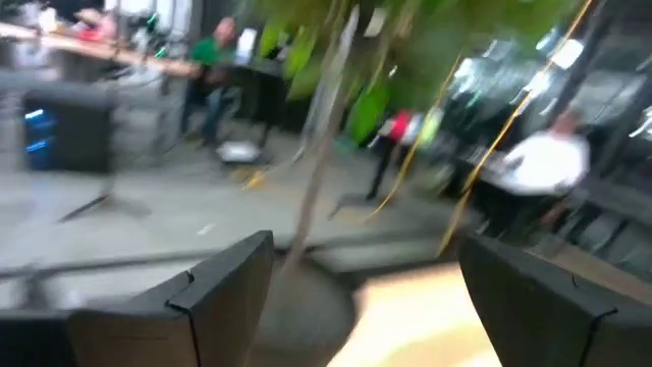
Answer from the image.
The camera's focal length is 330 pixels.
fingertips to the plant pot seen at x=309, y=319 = 16.6 cm
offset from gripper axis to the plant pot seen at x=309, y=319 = left 2.5 cm, down 12.6 cm
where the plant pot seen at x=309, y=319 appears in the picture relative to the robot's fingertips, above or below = below
